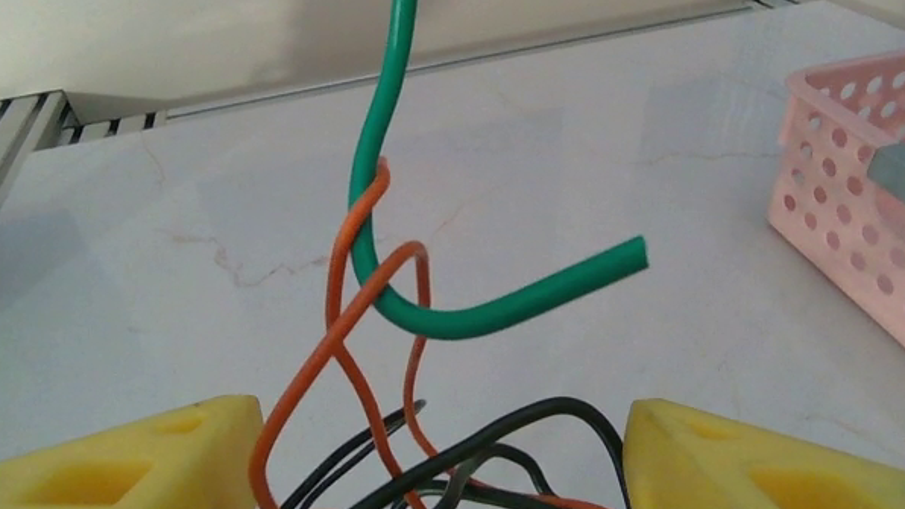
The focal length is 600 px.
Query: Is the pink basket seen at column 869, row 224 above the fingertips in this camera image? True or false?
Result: True.
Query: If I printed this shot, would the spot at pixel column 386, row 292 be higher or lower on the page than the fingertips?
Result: In the shot, the spot at pixel column 386, row 292 appears higher than the fingertips.
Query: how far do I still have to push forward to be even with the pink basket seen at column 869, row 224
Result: About 15.0 centimetres, forward only.
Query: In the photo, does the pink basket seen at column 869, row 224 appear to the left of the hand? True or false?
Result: false
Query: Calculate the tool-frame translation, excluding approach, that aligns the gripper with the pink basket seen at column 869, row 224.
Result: Move the gripper 17.7 centimetres right and 4.2 centimetres down.
